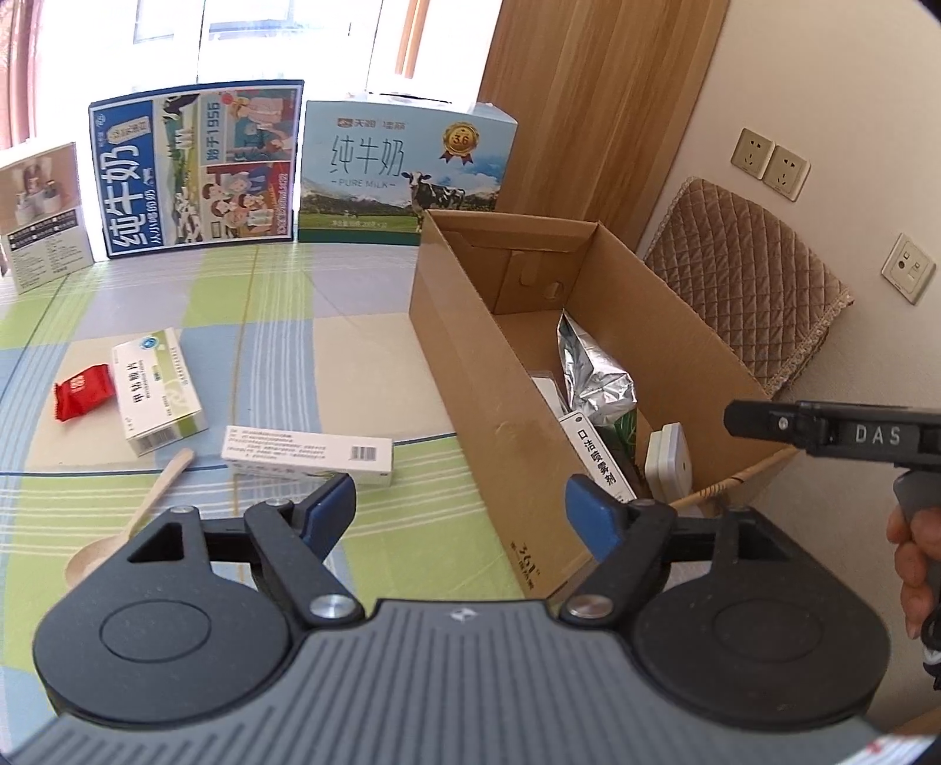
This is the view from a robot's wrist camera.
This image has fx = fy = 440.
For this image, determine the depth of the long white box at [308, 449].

About 0.292 meters.

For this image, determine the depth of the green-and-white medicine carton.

About 0.321 meters.

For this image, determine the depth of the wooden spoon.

About 0.269 meters.

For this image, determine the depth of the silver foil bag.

About 0.403 meters.

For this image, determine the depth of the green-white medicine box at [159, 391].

About 0.303 meters.

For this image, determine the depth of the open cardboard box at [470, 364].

About 0.325 meters.

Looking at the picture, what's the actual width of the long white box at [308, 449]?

About 0.031 meters.

